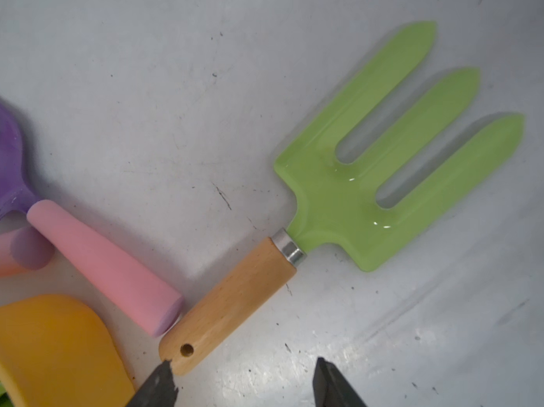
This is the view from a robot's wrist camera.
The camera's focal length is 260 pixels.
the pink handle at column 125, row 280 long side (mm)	106
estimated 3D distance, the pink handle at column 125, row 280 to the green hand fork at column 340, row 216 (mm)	115
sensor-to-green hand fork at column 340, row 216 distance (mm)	126
